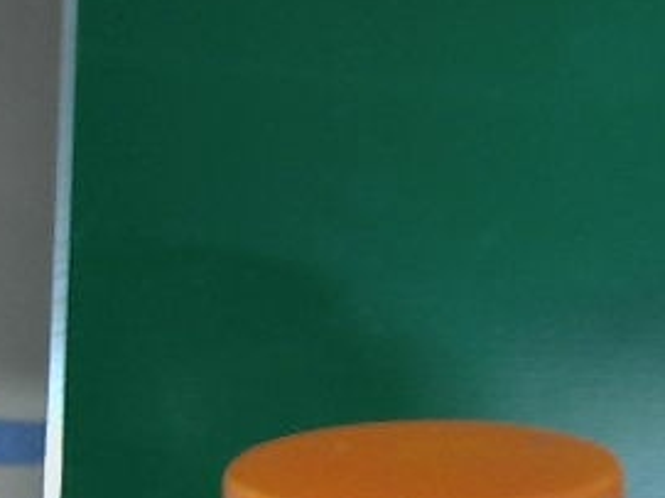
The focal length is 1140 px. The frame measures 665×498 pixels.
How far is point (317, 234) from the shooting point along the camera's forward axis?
0.604 ft

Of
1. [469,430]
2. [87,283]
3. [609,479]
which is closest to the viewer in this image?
[609,479]

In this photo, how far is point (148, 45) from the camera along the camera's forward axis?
18.2cm

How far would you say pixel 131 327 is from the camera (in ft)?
0.597

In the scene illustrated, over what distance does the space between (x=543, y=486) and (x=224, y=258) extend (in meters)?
0.078

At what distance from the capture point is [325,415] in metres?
0.184

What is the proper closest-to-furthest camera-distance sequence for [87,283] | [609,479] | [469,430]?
[609,479], [469,430], [87,283]

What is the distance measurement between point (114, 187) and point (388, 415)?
58 mm

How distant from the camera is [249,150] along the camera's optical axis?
0.183 m

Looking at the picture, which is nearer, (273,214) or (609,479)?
(609,479)

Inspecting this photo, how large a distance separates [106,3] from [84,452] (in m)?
0.072

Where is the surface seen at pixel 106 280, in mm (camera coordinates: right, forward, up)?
(-36, 181, -5)

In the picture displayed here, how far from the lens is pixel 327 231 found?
0.184m

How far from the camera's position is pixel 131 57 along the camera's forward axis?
0.596 ft

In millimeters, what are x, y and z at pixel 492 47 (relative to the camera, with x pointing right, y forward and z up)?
(26, 186, 33)

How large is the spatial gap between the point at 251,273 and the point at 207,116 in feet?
0.086

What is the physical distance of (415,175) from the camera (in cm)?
18.5

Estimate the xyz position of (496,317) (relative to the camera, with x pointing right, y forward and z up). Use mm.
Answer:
(27, 186, -11)

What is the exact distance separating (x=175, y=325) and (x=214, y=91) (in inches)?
1.49

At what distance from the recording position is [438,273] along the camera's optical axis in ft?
0.609

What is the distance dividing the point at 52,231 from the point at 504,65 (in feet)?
0.378
